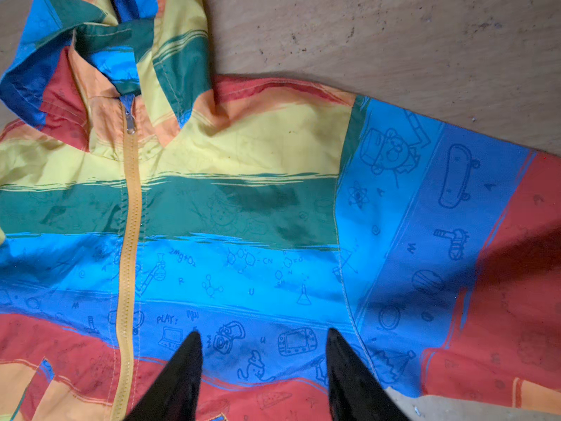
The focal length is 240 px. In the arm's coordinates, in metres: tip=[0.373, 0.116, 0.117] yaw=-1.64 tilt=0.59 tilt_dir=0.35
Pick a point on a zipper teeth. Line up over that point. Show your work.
Zipper teeth: at (130, 146)
Spot straight below the gripper: (288, 285)
Error right in the picture ≈ -0.161 m
Error up in the picture ≈ 0.120 m
Picture right, in the arm's axes = (cos(yaw), sin(yaw)) = (cos(-1.64), sin(-1.64)) = (-0.069, -0.998)
Picture up, in the arm's axes = (-sin(yaw), cos(yaw)) = (0.998, -0.069)
Move = error right × picture right + error up × picture up = -0.161 × (-0.069, -0.998) + 0.120 × (0.998, -0.069) = (0.131, 0.152) m
Target = tip + move = (0.373, 0.116) + (0.131, 0.152) = (0.504, 0.268) m
Distance to move = √(0.131² + 0.152²) = 0.201 m
Lined up before moving (within 0.02 m)? 0.201 ≥ 0.02, so no
